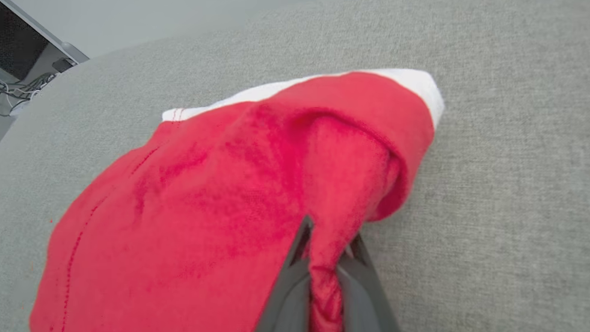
Prompt: How far apart, point to point, are the spot at pixel (448,68) and the spot at pixel (464,302)?
[a] 19.8 centimeters
[b] 30.9 centimeters
[c] 12.7 centimeters
Response: [c]

Prompt: How far apart, point to point, are the spot at pixel (302,18) and the spot at pixel (470,237)?
[a] 22.8 centimeters
[b] 9.7 centimeters
[c] 34.8 centimeters
[d] 14.9 centimeters
Response: [a]

Prompt: How far apart, point to point, are the spot at pixel (571,73) and the spot at pixel (557,5)?
[a] 23.8 centimeters
[b] 5.6 centimeters
[c] 11.5 centimeters
Response: [b]

Prompt: Is it the case that the spot at pixel (302,18) is closer to the camera than the spot at pixel (557,5)?
[a] Yes
[b] No
Response: [b]

Prompt: What depth would a depth sensor at the camera report for the spot at pixel (464,302)?
[a] 19.3 centimeters
[b] 10.5 centimeters
Response: [b]

Prompt: distance camera the spot at pixel (571,73)
[a] 13.5 centimeters
[b] 23.5 centimeters
[c] 40.8 centimeters
Response: [a]

Prompt: Need to know the nearer one: the spot at pixel (448,68) or the spot at pixel (470,237).
[a] the spot at pixel (470,237)
[b] the spot at pixel (448,68)
Response: [a]

